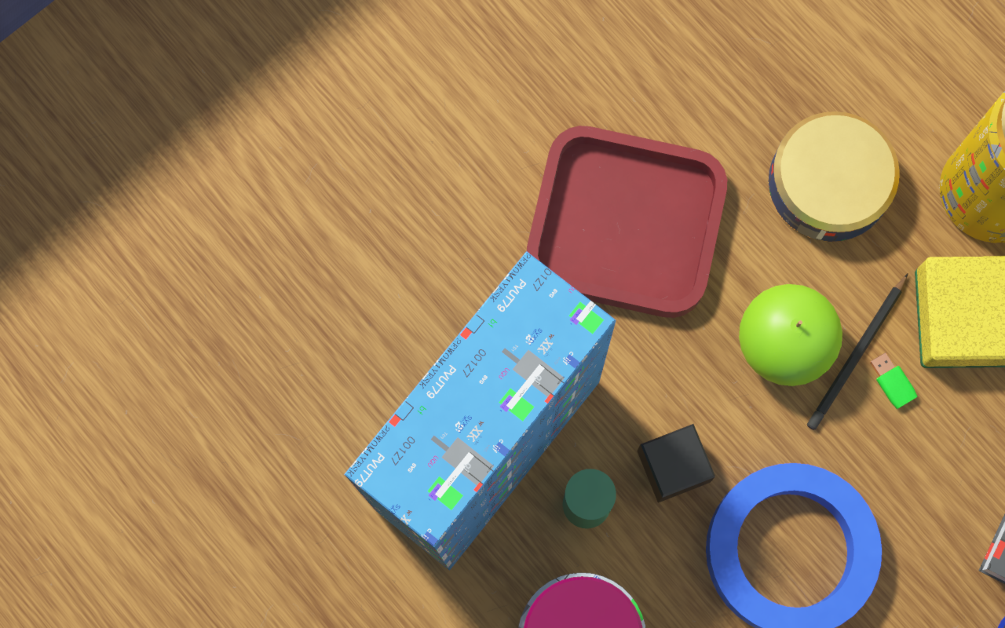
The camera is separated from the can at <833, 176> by 1162 mm.
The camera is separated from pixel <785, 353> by 1114 mm.
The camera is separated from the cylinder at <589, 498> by 1088 mm.
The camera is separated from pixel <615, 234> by 1188 mm.
